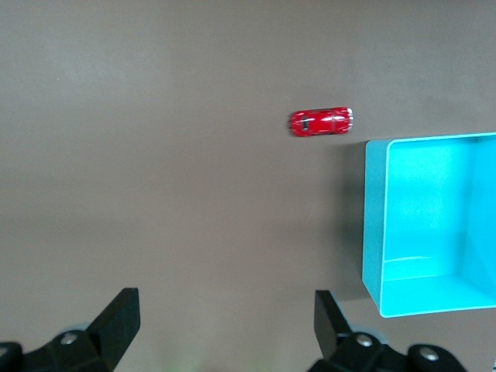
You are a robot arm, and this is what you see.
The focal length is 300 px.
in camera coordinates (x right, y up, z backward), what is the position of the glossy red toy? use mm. (153, 120, -536)
